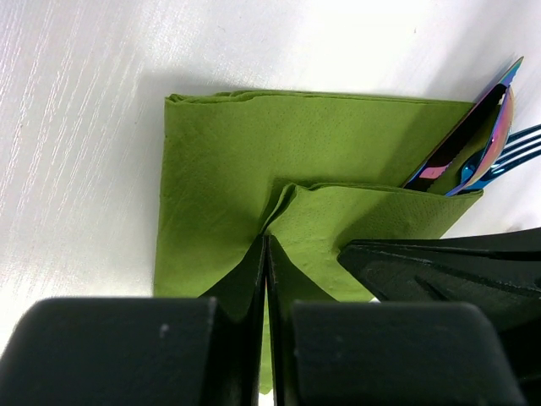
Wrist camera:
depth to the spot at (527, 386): 12 cm.
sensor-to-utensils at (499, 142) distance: 18 cm.
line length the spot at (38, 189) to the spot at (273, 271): 8 cm.
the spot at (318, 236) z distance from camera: 16 cm.
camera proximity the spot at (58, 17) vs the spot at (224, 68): The spot at (58, 17).
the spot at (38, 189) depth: 10 cm.
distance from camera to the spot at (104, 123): 10 cm.
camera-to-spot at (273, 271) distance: 10 cm.
